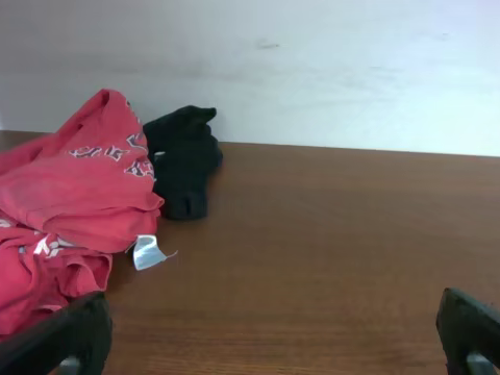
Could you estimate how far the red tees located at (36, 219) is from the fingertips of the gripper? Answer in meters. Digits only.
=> 0.264
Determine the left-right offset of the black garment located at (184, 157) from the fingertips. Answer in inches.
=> 5.0 to the left
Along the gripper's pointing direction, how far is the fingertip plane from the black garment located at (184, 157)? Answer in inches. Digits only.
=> 14.6
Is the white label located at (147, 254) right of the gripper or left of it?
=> left
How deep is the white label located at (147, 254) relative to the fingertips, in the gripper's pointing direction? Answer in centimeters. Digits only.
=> 20.9
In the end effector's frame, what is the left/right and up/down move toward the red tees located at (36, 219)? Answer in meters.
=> 0.195 to the left, 0.071 down
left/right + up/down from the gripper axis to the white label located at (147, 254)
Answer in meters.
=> 0.132 to the left, 0.141 down
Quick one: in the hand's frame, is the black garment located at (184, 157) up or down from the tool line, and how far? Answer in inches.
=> 3.8 down
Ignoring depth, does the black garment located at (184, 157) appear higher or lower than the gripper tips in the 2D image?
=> higher
